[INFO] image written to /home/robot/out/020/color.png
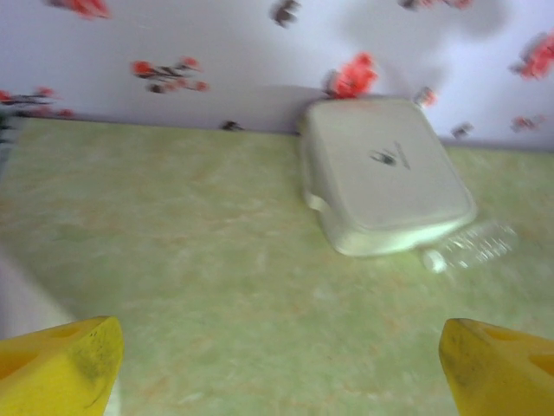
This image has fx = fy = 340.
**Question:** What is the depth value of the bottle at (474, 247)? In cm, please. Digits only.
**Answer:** 59.6

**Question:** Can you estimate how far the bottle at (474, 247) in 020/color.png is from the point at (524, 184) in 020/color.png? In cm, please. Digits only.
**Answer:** 22.9

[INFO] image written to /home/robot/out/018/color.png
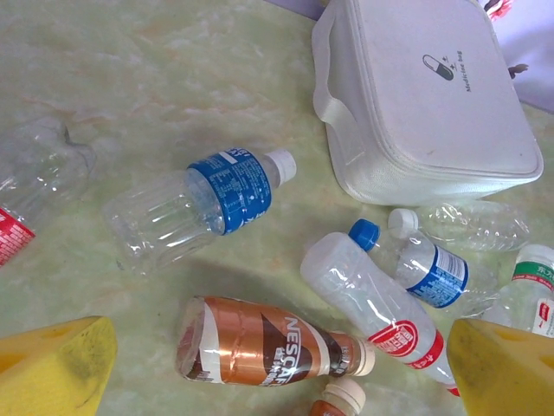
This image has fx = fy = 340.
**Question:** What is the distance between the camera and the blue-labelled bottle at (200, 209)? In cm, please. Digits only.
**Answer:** 24.8

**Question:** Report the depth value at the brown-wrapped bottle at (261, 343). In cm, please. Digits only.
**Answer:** 22.9

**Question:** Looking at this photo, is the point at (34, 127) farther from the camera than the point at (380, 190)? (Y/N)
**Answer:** N

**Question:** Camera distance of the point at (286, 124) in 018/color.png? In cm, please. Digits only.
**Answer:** 37.3

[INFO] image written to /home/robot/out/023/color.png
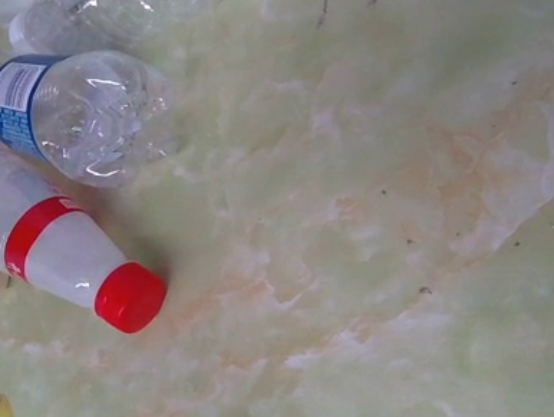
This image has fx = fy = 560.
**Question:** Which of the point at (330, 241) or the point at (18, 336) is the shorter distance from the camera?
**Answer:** point at (330, 241)

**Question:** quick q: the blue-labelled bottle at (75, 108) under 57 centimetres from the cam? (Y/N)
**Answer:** Y

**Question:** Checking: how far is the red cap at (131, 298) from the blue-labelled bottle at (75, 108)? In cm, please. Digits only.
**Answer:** 8.9

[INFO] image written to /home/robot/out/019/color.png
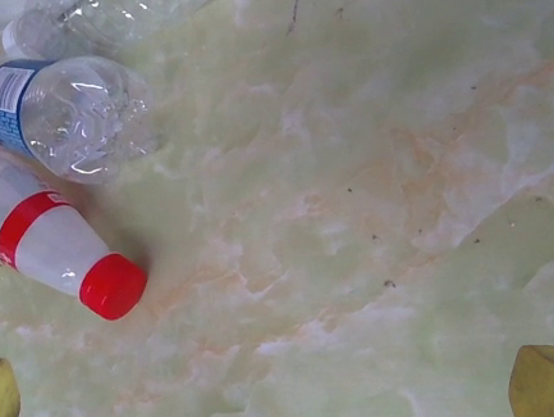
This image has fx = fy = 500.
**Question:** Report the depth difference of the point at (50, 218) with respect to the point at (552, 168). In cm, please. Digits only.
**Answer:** 8.0

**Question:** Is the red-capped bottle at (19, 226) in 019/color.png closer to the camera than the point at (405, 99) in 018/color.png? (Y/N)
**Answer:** Y

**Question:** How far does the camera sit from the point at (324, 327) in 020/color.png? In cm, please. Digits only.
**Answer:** 48.1

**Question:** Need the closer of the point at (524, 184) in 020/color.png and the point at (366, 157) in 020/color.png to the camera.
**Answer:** point at (366, 157) in 020/color.png

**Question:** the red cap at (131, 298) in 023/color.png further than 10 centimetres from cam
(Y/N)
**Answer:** Y

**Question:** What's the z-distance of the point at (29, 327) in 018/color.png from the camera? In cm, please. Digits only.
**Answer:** 23.4

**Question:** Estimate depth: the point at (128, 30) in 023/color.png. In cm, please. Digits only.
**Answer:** 29.6

